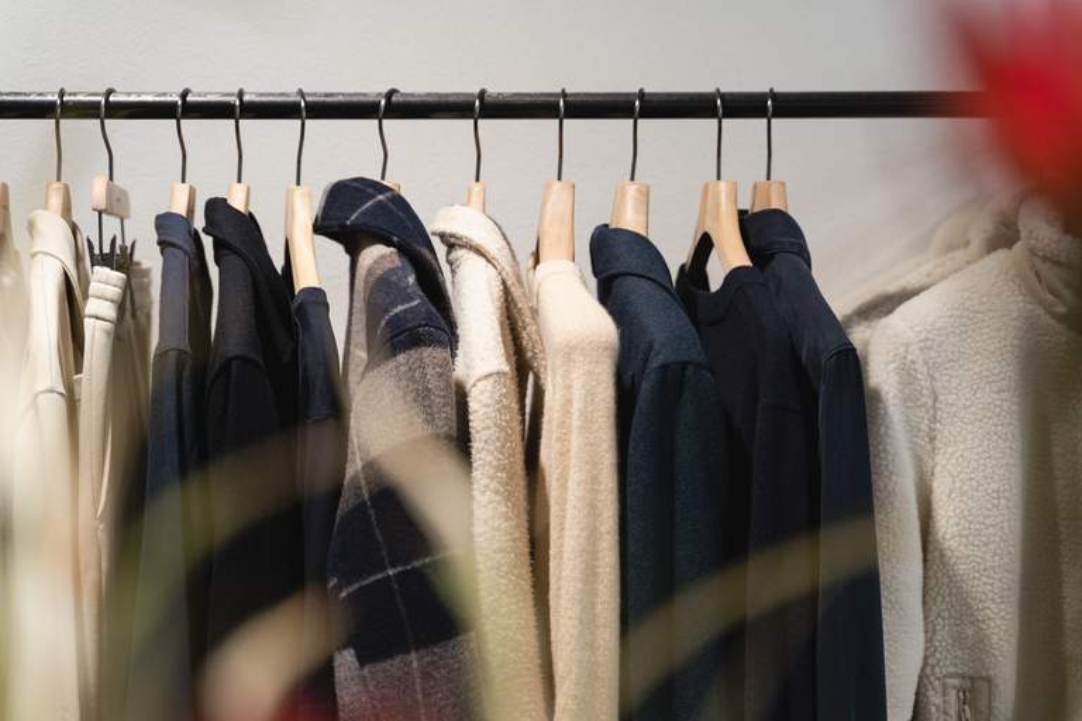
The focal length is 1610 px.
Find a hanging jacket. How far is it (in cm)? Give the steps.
Location: (250, 434)
Edge pixels: (245, 214), (283, 645)
Apparent size = √((283 - 245)² + (645 - 214)²) = 433 px
True size ≈ 37.6 cm
Depth = focal length × true size / apparent size = 1610 × 37.6 / 433 = 139.8 cm
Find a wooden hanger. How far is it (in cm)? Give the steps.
Location: (300, 221)
Edge pixels: (297, 89), (302, 287)
Apparent size = √((302 - 297)² + (287 - 89)²) = 198 px
True size ≈ 19.0 cm
Depth = focal length × true size / apparent size = 1610 × 19.0 / 198 = 154.5 cm
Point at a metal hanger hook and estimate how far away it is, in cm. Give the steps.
Location: (302, 130)
Edge pixels: (297, 185), (303, 89)
Apparent size = √((303 - 297)² + (185 - 89)²) = 96 px
True size ≈ 9.4 cm
Depth = focal length × true size / apparent size = 1610 × 9.4 / 96 = 157.6 cm
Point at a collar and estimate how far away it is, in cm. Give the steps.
Location: (505, 266)
Edge pixels: (457, 206), (543, 383)
Apparent size = √((543 - 457)² + (383 - 206)²) = 197 px
True size ≈ 18.1 cm
Depth = focal length × true size / apparent size = 1610 × 18.1 / 197 = 147.9 cm
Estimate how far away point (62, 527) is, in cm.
141.2
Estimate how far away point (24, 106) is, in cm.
156.0
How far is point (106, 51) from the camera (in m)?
1.994
